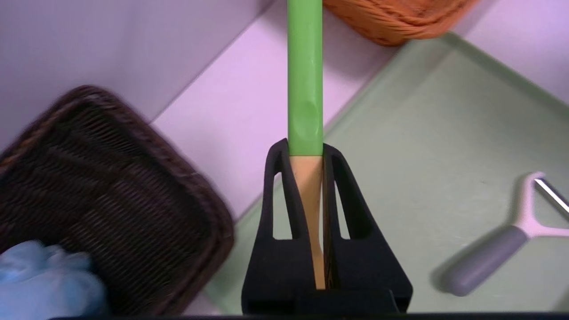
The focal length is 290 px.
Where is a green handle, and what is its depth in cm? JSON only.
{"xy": [309, 71], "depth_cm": 10.3}
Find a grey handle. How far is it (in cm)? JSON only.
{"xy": [465, 276], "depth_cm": 24.9}
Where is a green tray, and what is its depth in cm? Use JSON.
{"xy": [449, 127], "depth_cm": 30.0}
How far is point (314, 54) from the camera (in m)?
0.102
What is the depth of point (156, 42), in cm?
28.0
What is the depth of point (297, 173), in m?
0.106
